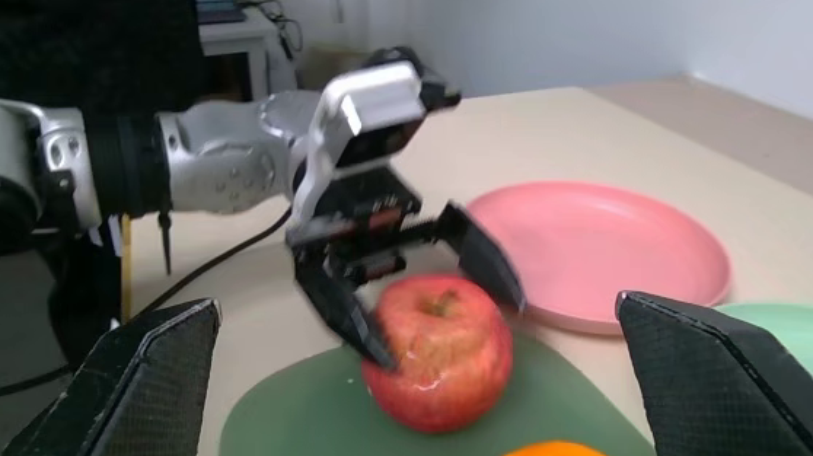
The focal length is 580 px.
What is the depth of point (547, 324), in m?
0.366
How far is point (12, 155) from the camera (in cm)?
27.5
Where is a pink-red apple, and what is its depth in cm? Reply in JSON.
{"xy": [449, 337], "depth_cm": 26.7}
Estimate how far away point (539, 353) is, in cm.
34.5
